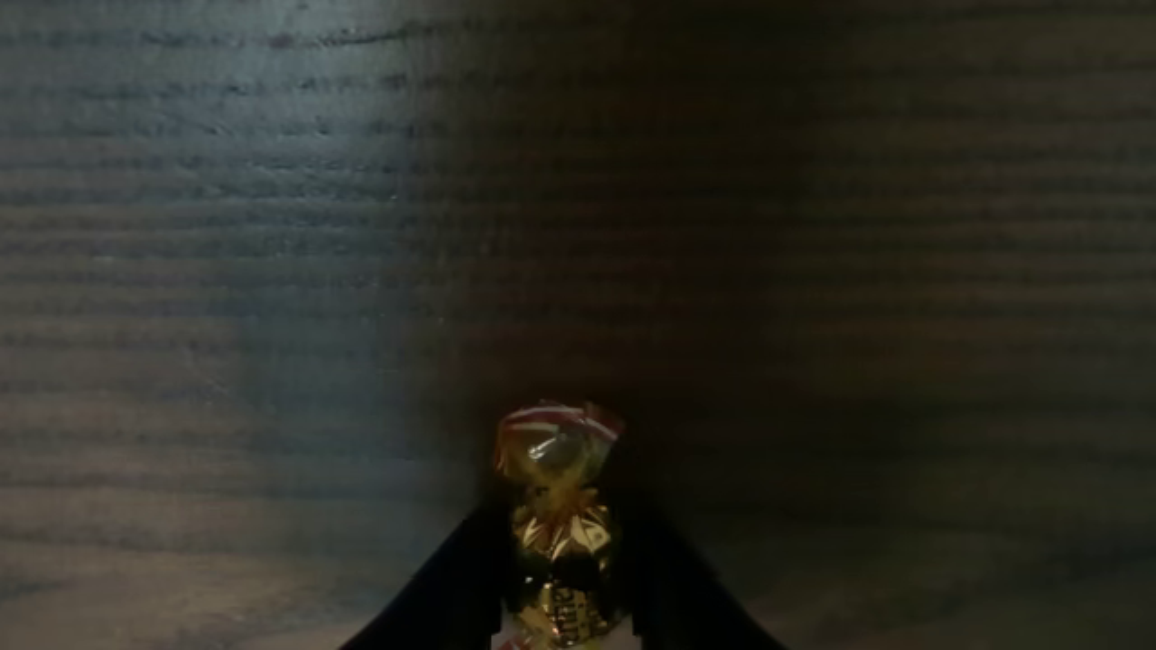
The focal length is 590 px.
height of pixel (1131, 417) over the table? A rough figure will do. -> 0cm
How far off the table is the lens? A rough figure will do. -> 7cm
